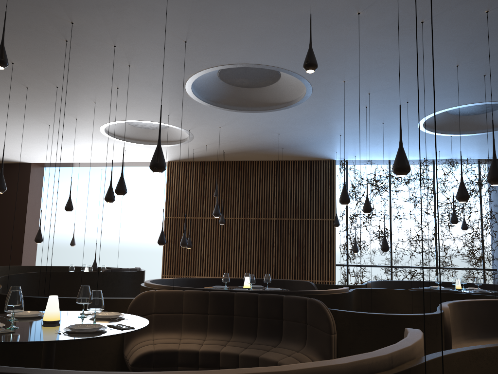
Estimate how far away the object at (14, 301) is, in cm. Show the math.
Opposite edges: (14, 285), (14, 313)
True size ≈ 24.8 cm
Apparent size = 313 − 285 = 28 px
Focal length ≈ 430 px
Depth = focal length × true size / apparent size = 430 × 24.8 / 28 = 380.9 cm
